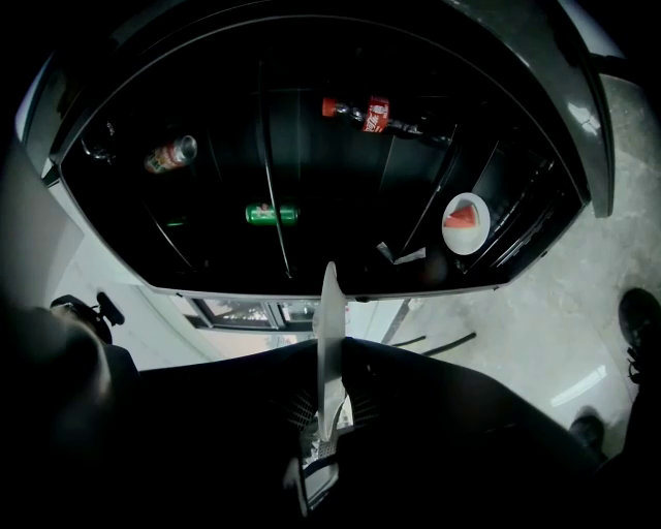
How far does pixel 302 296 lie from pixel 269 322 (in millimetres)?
1418

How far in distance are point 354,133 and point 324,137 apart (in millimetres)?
65

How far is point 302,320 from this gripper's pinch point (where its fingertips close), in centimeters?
150.8

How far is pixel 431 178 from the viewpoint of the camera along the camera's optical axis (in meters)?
0.37

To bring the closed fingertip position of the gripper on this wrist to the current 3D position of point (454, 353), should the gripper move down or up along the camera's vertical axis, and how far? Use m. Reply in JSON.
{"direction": "down", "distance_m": 0.394}

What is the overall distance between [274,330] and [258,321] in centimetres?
17.9

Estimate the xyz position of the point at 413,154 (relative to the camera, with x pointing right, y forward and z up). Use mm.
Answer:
(187, 316, 270)

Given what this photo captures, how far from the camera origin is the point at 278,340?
1671 mm

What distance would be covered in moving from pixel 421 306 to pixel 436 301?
13.1cm

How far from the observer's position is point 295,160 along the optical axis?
0.961ft

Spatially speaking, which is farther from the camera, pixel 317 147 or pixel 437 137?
pixel 317 147

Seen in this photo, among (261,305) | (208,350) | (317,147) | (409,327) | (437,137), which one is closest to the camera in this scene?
(437,137)

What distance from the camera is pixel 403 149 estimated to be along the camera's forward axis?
30.6 cm

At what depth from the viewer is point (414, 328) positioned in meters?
0.94

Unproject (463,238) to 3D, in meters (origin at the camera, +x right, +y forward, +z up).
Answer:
(0.308, 0.320, 0.063)

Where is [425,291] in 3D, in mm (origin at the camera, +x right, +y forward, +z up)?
(180, 296, -58)

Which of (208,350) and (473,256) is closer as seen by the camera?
(473,256)

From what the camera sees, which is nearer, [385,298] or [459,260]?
[385,298]

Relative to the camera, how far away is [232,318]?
137.3 centimetres

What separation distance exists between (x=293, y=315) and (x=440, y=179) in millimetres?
1491

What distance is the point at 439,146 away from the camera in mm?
201

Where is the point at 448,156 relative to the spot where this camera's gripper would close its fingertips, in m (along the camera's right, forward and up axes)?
(0.142, 0.038, 0.184)

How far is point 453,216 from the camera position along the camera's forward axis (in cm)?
28.7

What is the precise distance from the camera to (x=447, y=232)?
14.27 inches

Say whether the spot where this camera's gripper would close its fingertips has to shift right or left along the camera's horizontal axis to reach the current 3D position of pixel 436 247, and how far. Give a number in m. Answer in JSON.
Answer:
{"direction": "right", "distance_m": 0.260}

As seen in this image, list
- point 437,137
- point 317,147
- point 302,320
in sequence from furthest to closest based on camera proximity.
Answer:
1. point 302,320
2. point 317,147
3. point 437,137

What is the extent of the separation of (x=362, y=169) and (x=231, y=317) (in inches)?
67.36
